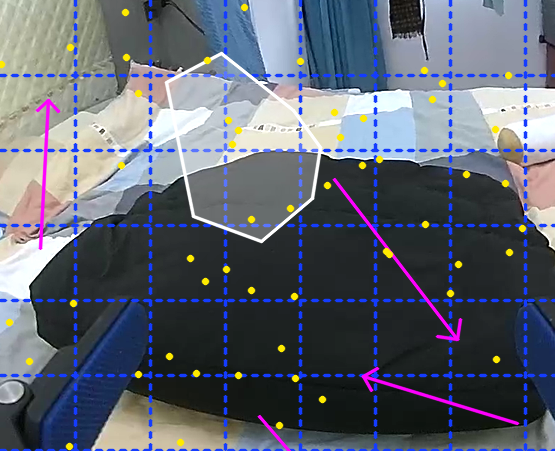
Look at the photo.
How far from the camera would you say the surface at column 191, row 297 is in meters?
0.367 metres.
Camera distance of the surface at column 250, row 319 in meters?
0.346 metres.
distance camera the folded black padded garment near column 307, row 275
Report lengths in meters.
0.364 metres.
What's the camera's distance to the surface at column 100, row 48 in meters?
1.370 metres.
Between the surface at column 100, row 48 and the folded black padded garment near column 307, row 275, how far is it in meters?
1.369 metres.
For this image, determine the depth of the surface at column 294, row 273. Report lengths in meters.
0.367 metres.
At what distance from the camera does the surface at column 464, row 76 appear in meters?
2.330 metres.
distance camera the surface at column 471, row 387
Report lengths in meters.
0.299 metres.
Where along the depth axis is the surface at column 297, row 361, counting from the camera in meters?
0.324 metres.
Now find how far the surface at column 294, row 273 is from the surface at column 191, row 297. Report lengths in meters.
0.091 metres.
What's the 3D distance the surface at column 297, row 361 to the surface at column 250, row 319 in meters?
0.051 metres.
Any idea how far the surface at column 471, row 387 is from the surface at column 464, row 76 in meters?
2.466 metres.
